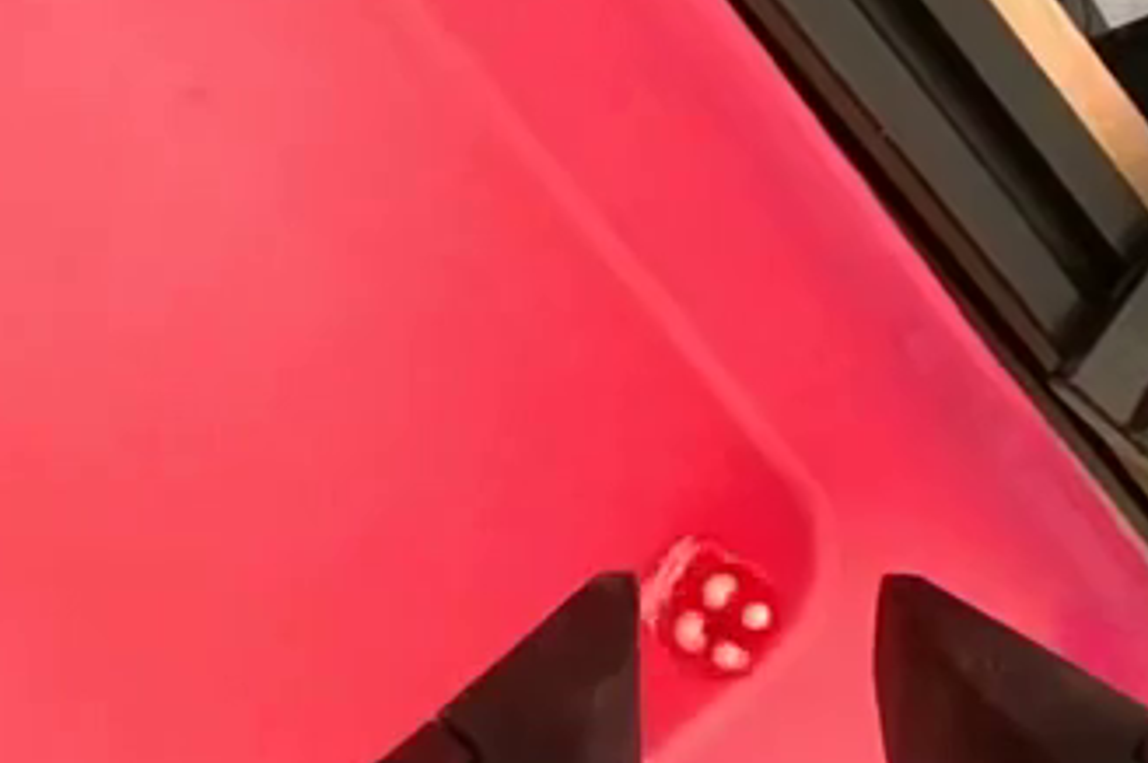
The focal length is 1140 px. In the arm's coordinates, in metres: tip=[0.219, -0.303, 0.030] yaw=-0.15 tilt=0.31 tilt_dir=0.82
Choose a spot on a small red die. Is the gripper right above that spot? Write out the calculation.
Small red die: at (712, 600)
Where the gripper would land: (691, 542)
Gap right in the picture ≈ 0.003 m
Gap up in the picture ≈ -0.008 m
Picture right, in the arm's axes = (cos(yaw), sin(yaw)) = (cos(-0.15), sin(-0.15)) = (0.989, -0.149)
Picture up, in the arm's axes = (-sin(yaw), cos(yaw)) = (0.149, 0.989)
Move = gap right * picture right + gap up * picture up = 0.003 * (0.989, -0.149) + (-0.008) * (0.149, 0.989) = (0.002, -0.008) m
New position = tip + move = (0.219, -0.303) + (0.002, -0.008) = (0.221, -0.311) m
Distance to move = sqrt(0.002^2 + (-0.008)^2) = 0.008 m
Lined up (within 0.02 m)? 0.008 < 0.02, so yes
